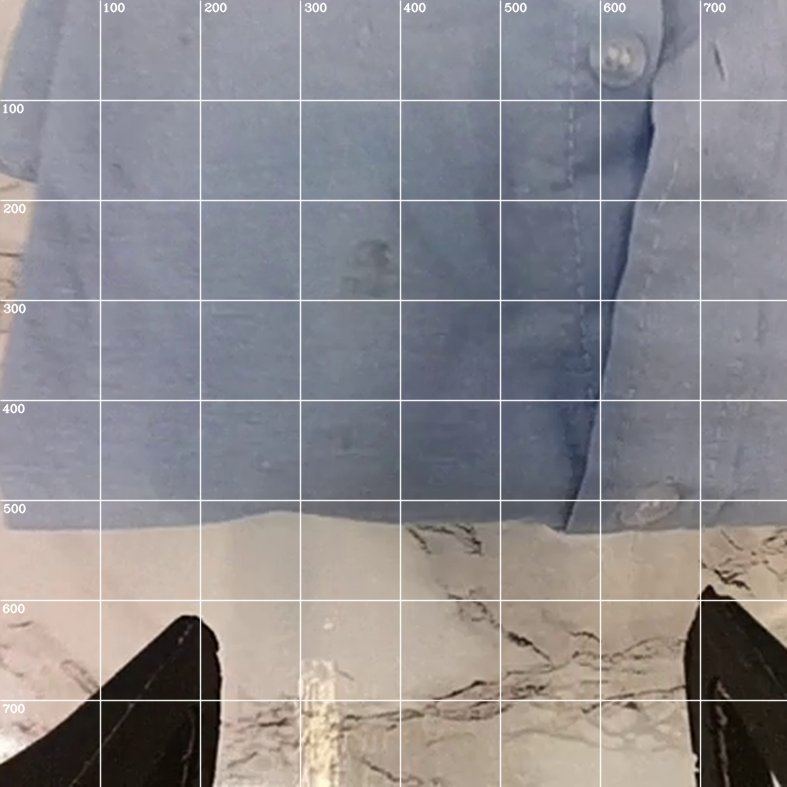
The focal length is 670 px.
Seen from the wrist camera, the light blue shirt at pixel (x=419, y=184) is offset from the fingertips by 0.5cm left.
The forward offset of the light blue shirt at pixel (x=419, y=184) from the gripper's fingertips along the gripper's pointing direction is 5.9cm.
